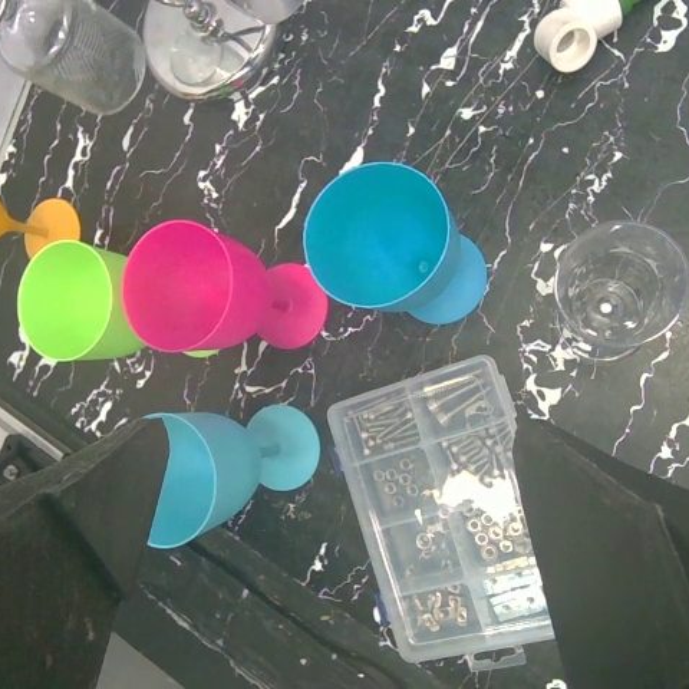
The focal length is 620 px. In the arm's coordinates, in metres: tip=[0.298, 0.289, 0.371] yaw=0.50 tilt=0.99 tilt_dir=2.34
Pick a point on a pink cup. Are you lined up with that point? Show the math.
Pink cup: pixel (204, 297)
Going straight down, the gripper lands at: (511, 402)
Gap right in the picture ≈ -0.211 m
Gap up in the picture ≈ 0.080 m
Picture right, in the arm's axes = (cos(yaw), sin(yaw)) = (cos(0.50), sin(0.50)) = (0.878, 0.479)
Picture up, in the arm's axes = (-sin(yaw), cos(yaw)) = (-0.479, 0.878)
Move = gap right × picture right + gap up × picture up = -0.211 × (0.878, 0.479) + 0.080 × (-0.479, 0.878) = (-0.224, -0.031) m
Target = tip + move = (0.298, 0.289) + (-0.224, -0.031) = (0.074, 0.258) m
Distance to move = √((-0.224)² + (-0.031)²) = 0.226 m
Lined up (within 0.02 m)? 0.226 ≥ 0.02, so no
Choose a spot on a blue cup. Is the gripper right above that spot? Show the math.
Blue cup: pixel (394, 261)
Going straight down, the gripper lands at: (511, 402)
Gap right in the picture ≈ -0.072 m
Gap up in the picture ≈ 0.102 m
Picture right, in the arm's axes = (cos(yaw), sin(yaw)) = (cos(0.50), sin(0.50)) = (0.878, 0.479)
Picture up, in the arm's axes = (-sin(yaw), cos(yaw)) = (-0.479, 0.878)
Move = gap right × picture right + gap up × picture up = -0.072 × (0.878, 0.479) + 0.102 × (-0.479, 0.878) = (-0.112, 0.055) m
Target = tip + move = (0.298, 0.289) + (-0.112, 0.055) = (0.186, 0.344) m
Distance to move = √((-0.112)² + 0.055²) = 0.125 m
Lined up (within 0.02 m)? 0.125 ≥ 0.02, so no
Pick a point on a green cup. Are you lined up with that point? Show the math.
Green cup: pixel (69, 294)
Going straight down, the gripper lands at: (511, 402)
Gap right in the picture ≈ -0.297 m
Gap up in the picture ≈ 0.082 m
Picture right, in the arm's axes = (cos(yaw), sin(yaw)) = (cos(0.50), sin(0.50)) = (0.878, 0.479)
Picture up, in the arm's axes = (-sin(yaw), cos(yaw)) = (-0.479, 0.878)
Move = gap right × picture right + gap up × picture up = -0.297 × (0.878, 0.479) + 0.082 × (-0.479, 0.878) = (-0.300, -0.070) m
Target = tip + move = (0.298, 0.289) + (-0.300, -0.070) = (-0.002, 0.219) m
Distance to move = √((-0.300)² + (-0.070)²) = 0.308 m
Lined up (within 0.02 m)? 0.308 ≥ 0.02, so no
